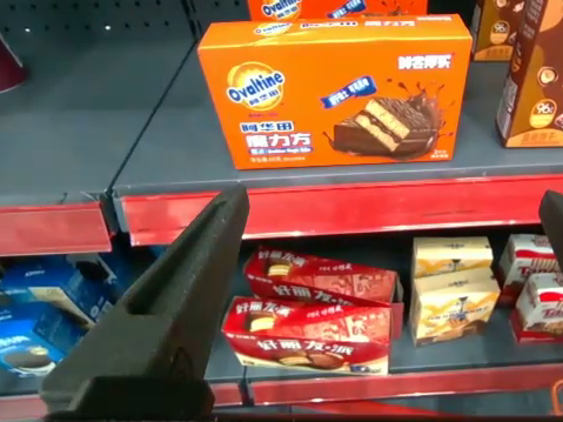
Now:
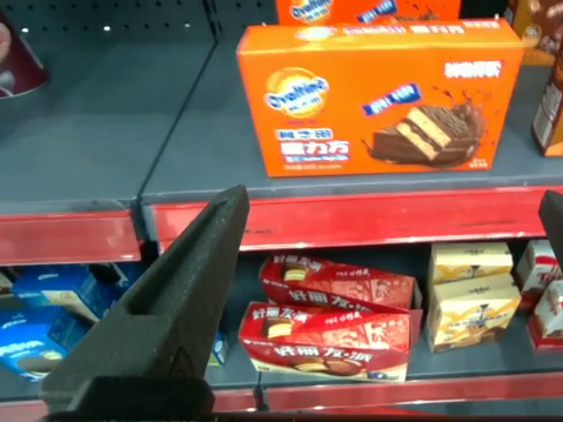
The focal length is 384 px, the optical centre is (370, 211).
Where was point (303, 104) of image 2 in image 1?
[263, 97]
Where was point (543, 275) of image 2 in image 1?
[524, 269]
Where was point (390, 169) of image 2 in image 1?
[353, 161]
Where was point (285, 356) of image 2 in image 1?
[268, 350]
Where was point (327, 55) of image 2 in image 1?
[282, 49]
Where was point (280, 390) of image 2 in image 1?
[264, 384]
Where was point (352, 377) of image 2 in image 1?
[335, 371]
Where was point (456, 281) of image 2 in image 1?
[437, 275]
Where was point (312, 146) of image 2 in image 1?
[275, 138]
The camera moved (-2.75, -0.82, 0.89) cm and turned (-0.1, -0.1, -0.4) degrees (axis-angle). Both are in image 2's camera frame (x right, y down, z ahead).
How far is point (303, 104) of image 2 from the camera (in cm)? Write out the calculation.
Same point in image 1: (263, 97)
Lens distortion: small
With the camera's turn undone = (263, 97) rotated by (0.1, 0.1, 0.4) degrees = (264, 96)
Parallax in x = 264 - 303 = -39 px
Pixels from centre = 264 - 370 = -106 px
Depth = (focal length × move right - pixels from centre × move ahead) / parallax = (384 × (-2.75) - (-106) × 0.89) / (-39) = (-1056 - (-94.34)) / (-39) = -961.66 / (-39) = 24.7 cm
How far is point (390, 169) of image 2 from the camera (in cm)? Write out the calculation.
Same point in image 1: (353, 161)
Lens distortion: small
With the camera's turn undone = (353, 161) rotated by (0.1, 0.1, 0.4) degrees = (354, 160)
Parallax in x = 354 - 390 = -36 px
Pixels from centre = 354 - 370 = -16 px
Depth = (focal length × move right - pixels from centre × move ahead) / parallax = (384 × (-2.75) - (-16) × 0.89) / (-36) = (-1056 - (-14.24)) / (-36) = -1041.76 / (-36) = 28.9 cm
